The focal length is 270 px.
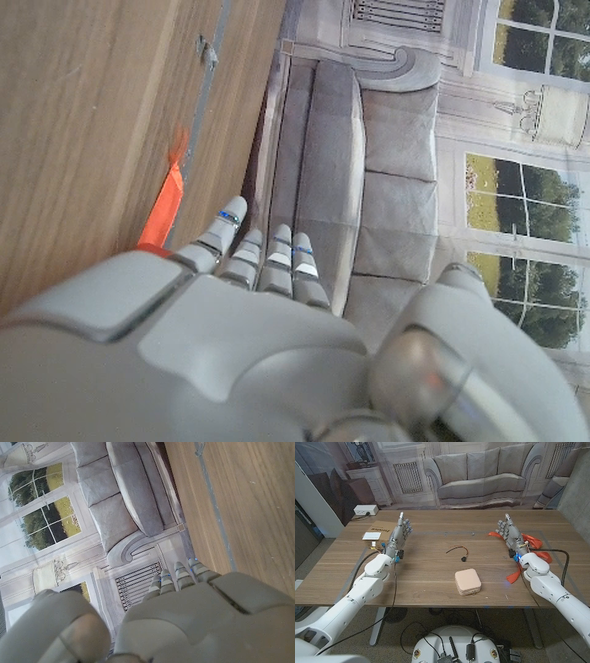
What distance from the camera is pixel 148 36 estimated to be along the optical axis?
0.599ft

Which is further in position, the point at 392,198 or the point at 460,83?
the point at 460,83

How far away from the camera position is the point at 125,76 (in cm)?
17.0

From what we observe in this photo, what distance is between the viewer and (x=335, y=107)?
21.49 inches

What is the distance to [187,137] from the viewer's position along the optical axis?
263 mm

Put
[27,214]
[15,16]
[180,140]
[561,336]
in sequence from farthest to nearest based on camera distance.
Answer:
[561,336], [180,140], [27,214], [15,16]

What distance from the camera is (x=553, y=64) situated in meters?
0.54

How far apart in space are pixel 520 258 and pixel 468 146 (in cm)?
23.2

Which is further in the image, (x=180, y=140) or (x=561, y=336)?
(x=561, y=336)

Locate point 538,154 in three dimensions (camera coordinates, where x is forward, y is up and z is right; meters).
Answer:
(0.540, 0.135, 0.528)

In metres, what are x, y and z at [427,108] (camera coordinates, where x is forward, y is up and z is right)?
(0.550, 0.218, 0.279)

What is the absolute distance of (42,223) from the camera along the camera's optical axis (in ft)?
0.46

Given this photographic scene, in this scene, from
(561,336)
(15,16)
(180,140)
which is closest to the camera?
(15,16)

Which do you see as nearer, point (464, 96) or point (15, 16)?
point (15, 16)

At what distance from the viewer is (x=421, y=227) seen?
492mm

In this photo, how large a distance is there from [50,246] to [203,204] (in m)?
0.20

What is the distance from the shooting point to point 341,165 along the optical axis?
51.7 cm

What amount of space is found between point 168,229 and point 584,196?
76.7cm

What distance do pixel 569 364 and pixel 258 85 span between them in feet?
2.52

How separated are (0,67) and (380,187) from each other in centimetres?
48.0

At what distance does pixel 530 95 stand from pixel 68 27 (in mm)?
758

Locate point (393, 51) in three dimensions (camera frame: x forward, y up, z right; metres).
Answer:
(0.559, 0.325, 0.209)

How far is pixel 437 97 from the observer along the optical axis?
55.1 centimetres
